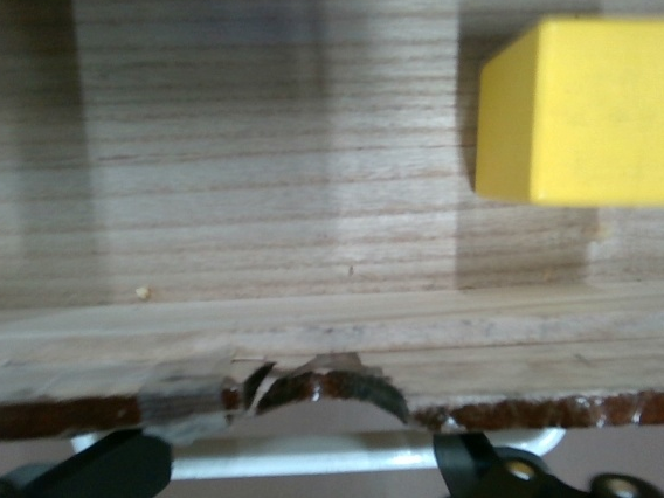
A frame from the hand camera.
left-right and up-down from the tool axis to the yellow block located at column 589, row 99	0.083 m right; 0.105 m up.
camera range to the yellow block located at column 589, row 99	0.124 m.
